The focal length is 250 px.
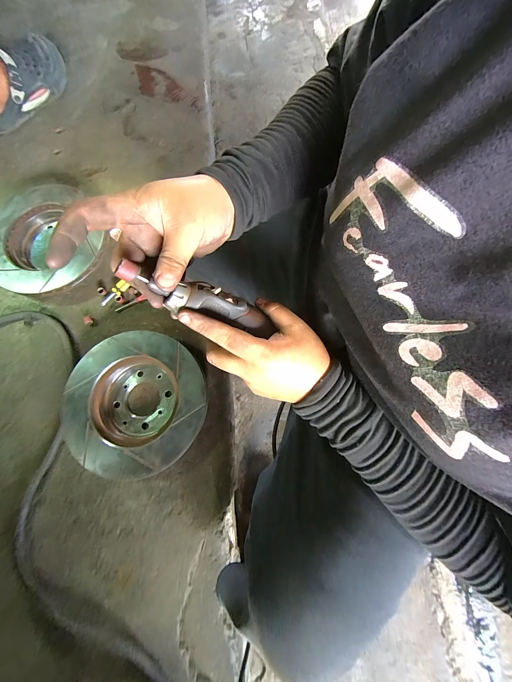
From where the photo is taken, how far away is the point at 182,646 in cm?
45.8

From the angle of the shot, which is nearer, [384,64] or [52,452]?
[384,64]

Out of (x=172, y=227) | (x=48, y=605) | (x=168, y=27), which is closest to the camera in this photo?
(x=172, y=227)

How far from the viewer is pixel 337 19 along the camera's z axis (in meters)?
1.27

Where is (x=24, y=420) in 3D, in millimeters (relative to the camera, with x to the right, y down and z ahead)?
(-454, 150, 511)

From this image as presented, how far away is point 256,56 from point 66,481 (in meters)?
1.61

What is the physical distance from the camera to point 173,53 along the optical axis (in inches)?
26.87

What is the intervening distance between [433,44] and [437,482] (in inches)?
11.38

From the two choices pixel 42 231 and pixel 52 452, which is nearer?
pixel 52 452

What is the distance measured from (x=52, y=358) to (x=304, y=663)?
1.954 feet

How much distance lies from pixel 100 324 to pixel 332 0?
230.7 centimetres

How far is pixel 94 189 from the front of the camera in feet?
2.00

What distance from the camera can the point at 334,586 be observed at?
0.24 m

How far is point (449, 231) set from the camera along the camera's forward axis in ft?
0.43

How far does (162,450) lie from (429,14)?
1.802ft

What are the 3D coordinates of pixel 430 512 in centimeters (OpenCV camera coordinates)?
(14.3, 13.7, 22.0)

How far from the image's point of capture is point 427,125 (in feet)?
0.40

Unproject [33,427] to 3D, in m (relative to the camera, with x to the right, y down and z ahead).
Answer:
(-0.432, 0.162, 0.508)

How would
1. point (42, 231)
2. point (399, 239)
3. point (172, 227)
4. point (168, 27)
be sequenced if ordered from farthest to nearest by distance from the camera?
point (168, 27), point (42, 231), point (172, 227), point (399, 239)

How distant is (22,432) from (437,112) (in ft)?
2.38

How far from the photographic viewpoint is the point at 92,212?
0.550 feet

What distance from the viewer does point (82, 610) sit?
1.497ft

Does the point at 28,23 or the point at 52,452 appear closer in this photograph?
the point at 52,452
